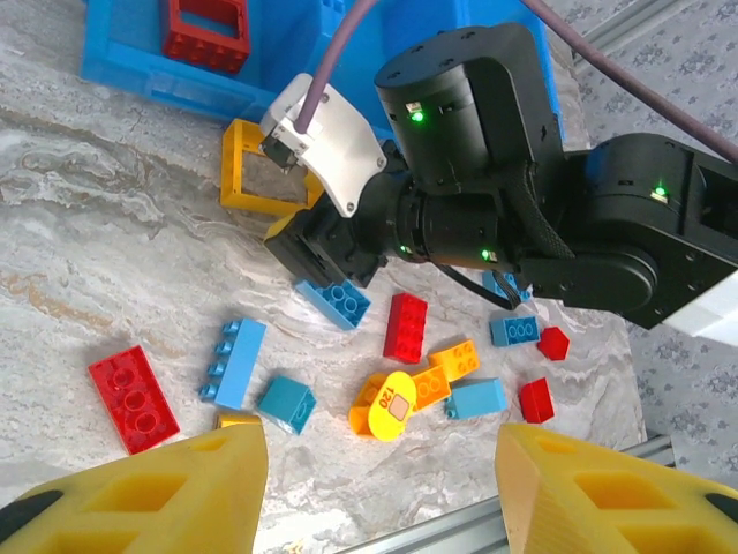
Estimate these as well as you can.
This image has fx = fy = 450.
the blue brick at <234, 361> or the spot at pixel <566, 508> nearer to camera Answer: Closer: the spot at pixel <566, 508>
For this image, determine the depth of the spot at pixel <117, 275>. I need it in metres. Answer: About 0.316 metres.
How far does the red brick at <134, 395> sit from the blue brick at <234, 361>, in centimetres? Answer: I get 6.6 centimetres.
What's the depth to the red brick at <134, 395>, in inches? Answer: The red brick at <134, 395> sits about 11.4 inches away.
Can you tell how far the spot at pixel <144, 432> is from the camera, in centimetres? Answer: The depth is 28.4 centimetres.
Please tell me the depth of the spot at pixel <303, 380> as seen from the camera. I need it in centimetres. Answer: The depth is 38.2 centimetres.
